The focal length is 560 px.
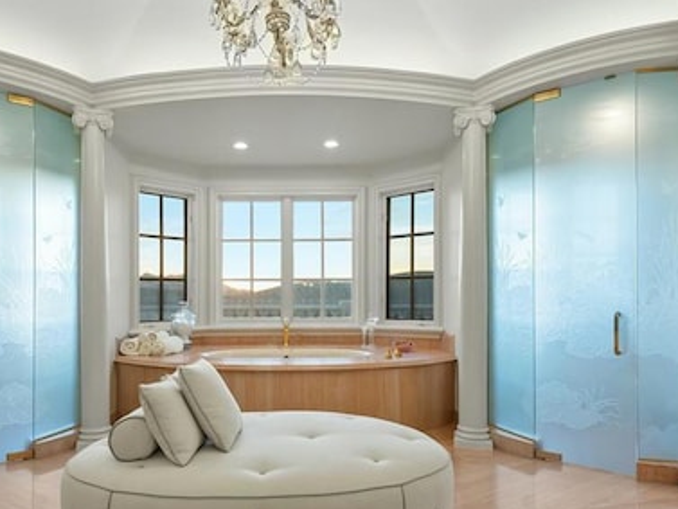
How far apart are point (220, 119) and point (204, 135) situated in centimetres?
44

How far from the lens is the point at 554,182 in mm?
4055

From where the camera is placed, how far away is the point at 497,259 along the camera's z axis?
4.39 metres

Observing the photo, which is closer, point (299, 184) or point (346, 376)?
point (346, 376)

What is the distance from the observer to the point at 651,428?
3628 millimetres

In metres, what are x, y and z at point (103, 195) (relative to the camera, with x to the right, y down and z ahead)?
(-1.81, -0.45, 4.14)

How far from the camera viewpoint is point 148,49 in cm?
408

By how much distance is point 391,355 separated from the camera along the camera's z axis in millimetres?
4921

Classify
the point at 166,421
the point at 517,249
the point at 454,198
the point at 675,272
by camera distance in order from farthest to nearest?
the point at 454,198
the point at 517,249
the point at 675,272
the point at 166,421

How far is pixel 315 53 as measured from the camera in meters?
2.50

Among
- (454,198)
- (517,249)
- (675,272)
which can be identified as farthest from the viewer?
(454,198)

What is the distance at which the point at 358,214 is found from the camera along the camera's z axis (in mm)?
6014

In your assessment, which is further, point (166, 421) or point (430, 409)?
point (430, 409)

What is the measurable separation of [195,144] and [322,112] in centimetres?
139

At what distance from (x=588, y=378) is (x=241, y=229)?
3647mm

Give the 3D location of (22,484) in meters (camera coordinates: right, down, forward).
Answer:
(-1.92, 1.40, 3.14)

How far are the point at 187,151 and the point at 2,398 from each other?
9.09ft

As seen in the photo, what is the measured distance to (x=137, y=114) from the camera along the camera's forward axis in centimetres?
423

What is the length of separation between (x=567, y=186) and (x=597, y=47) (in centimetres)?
87

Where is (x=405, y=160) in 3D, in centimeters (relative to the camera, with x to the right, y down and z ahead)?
(65, -94, 578)

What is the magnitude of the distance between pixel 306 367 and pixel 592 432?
78.8 inches

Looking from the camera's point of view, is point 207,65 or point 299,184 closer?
point 207,65

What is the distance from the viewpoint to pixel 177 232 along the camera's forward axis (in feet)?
18.6
